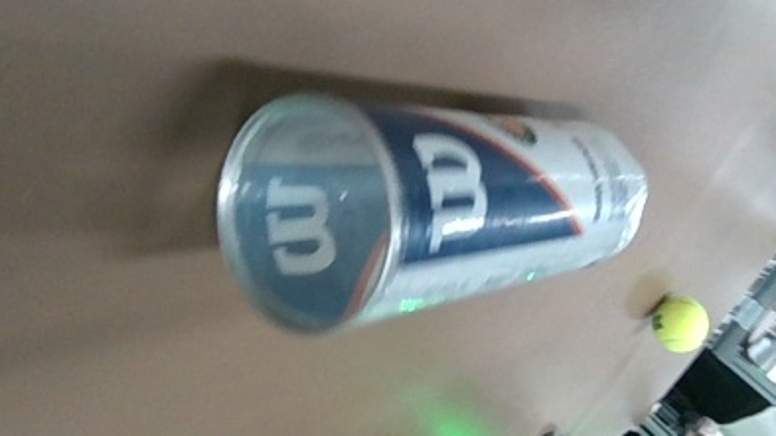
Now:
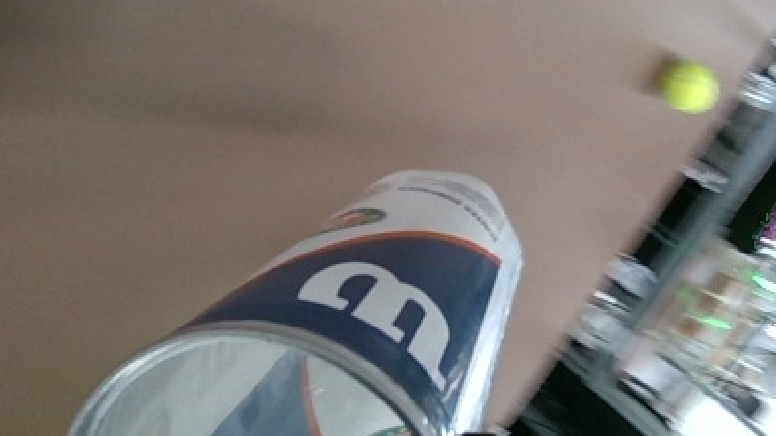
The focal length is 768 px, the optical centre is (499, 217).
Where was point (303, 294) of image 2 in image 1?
moved
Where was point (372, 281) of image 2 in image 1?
moved
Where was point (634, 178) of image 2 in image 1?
out of view
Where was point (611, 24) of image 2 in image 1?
out of view
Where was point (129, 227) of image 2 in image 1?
hidden
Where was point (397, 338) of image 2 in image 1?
moved
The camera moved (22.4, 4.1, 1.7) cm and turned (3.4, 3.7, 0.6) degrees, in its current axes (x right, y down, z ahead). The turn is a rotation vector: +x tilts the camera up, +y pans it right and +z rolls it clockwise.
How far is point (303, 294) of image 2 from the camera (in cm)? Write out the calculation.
Match in image 1: it moved, so can't triangulate
Depth by eye ≈ 16.3 cm
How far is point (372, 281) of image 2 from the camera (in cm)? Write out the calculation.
Match in image 1: it moved, so can't triangulate
Depth by eye ≈ 17.3 cm
